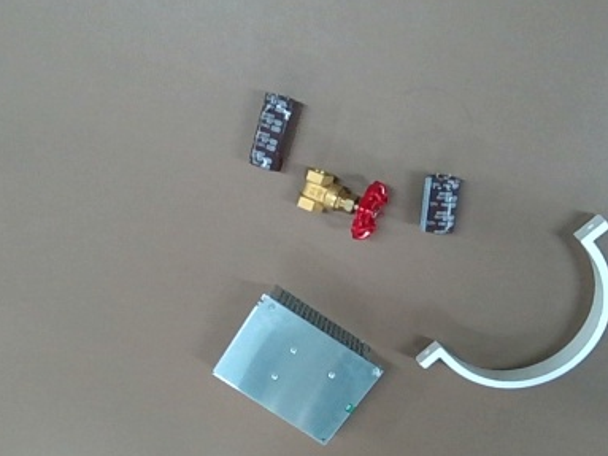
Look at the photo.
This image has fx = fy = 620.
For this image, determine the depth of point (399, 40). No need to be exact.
Estimated at 53 cm.
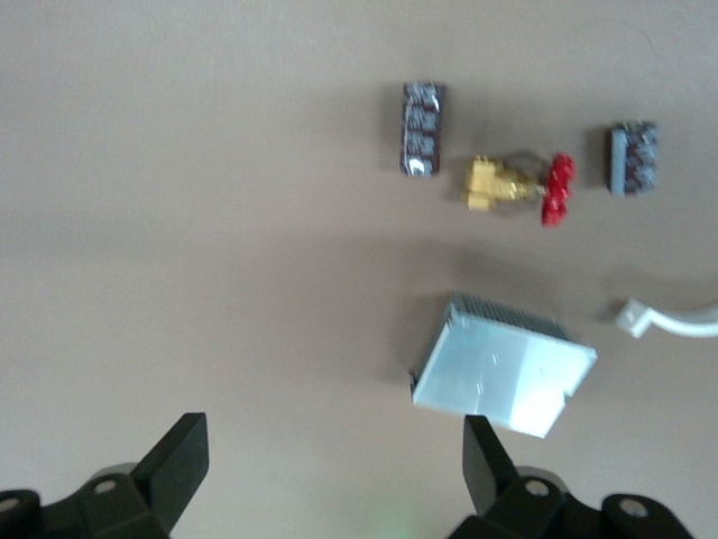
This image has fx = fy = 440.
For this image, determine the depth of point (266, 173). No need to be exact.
Estimated at 34 cm.
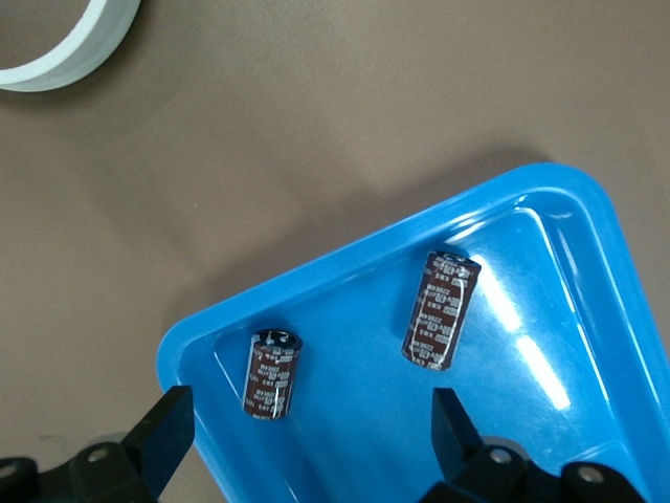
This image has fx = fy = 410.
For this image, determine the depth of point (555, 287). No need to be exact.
Estimated at 23 cm.
